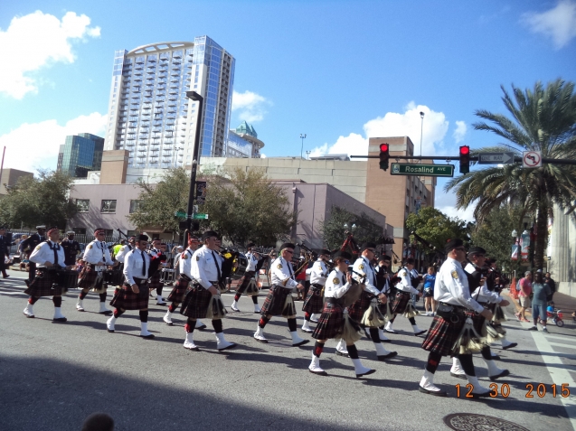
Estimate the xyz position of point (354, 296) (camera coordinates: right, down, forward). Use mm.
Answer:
(974, 1185, 6496)

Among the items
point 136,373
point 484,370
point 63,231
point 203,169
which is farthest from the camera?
point 63,231

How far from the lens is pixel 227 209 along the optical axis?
30094 millimetres

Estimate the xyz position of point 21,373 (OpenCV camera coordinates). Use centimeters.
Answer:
(-348, 207, 582)

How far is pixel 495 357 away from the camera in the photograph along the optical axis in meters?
8.77

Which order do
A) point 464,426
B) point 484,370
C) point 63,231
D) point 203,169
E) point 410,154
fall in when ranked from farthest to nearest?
point 410,154, point 63,231, point 203,169, point 484,370, point 464,426

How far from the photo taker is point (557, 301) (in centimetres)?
2309

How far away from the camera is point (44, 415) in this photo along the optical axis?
4578mm

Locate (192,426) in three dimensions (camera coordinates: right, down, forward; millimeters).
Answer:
(-959, 2118, 4465)

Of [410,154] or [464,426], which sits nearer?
[464,426]

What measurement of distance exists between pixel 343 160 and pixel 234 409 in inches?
2186

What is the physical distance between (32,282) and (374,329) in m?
7.27

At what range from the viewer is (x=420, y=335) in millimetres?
10828

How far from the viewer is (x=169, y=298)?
10484 millimetres

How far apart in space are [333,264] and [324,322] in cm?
140

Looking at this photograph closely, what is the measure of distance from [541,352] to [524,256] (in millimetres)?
14389

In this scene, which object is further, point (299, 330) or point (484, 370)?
point (299, 330)

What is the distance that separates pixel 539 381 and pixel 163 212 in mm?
28787

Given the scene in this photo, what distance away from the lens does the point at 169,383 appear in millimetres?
5805

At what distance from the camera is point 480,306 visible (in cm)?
570

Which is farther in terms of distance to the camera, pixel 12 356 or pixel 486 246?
pixel 486 246

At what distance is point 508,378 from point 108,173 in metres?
67.8

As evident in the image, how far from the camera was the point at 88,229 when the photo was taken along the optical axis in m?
42.5
